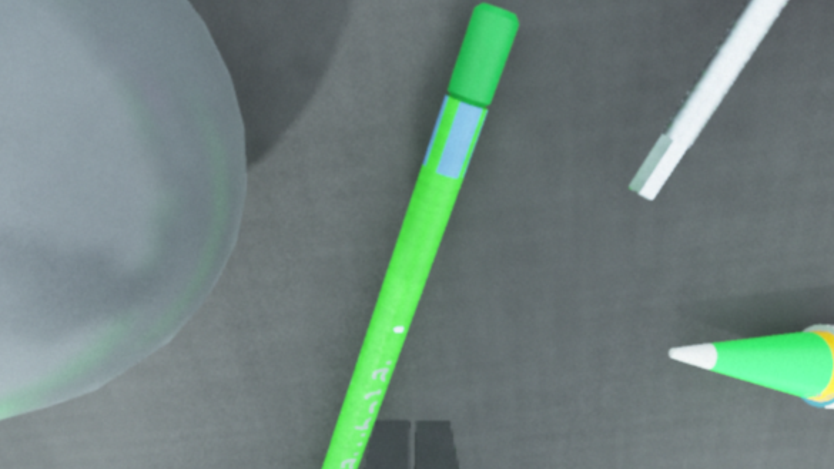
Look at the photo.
1. Estimate the camera's range to the pen near <409, 267>. I need it in metres. A rough figure will do.
0.11 m.
2. Estimate the camera's range to the spot at pixel <685, 214>. I need it in metres. A rough figure will do.
0.11 m.
3. Estimate the camera's range to the ball near <84, 173>. I need it in metres. A rough figure will do.
0.05 m.
4. Estimate the camera's range to the spot at pixel <632, 292>. I need it in metres. A rough figure will do.
0.12 m.
5. Estimate the camera's range to the spot at pixel <277, 260>. I need it in metres. A rough figure will do.
0.11 m.
6. From the wrist camera, does the ball near <84, 173> show up left or right of the gripper?
Left.
7. The gripper must shift which way to line up with the spot at pixel <632, 292>, left or right?
Right.
